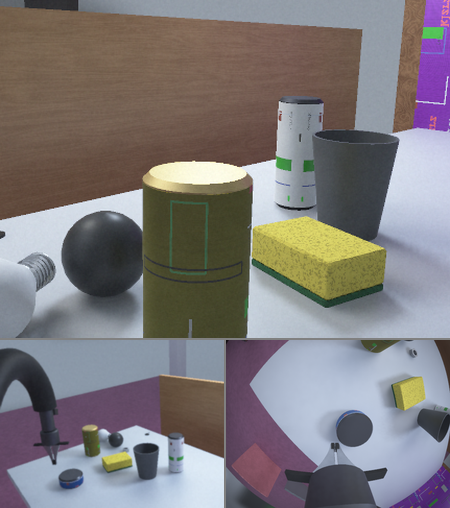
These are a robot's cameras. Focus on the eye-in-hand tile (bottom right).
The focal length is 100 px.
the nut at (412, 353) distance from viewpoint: 17 cm
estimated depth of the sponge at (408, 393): 18 cm
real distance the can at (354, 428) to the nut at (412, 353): 28 cm
